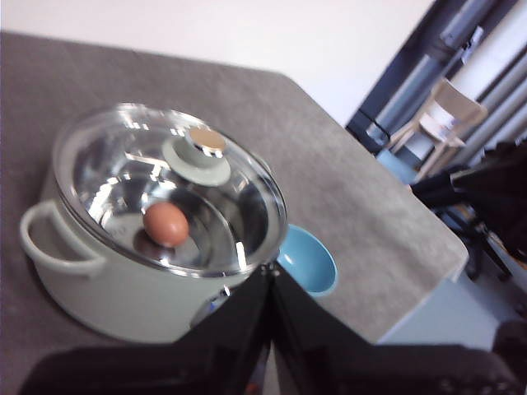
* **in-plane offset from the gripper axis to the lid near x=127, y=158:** Left: 17 centimetres, then down: 4 centimetres.
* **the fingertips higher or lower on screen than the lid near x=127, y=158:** Lower.
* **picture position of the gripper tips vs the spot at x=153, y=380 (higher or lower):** Higher.
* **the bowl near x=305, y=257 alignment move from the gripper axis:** Right: 5 centimetres, then down: 21 centimetres.
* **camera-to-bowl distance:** 56 centimetres.
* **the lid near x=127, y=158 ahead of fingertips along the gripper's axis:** 31 centimetres.
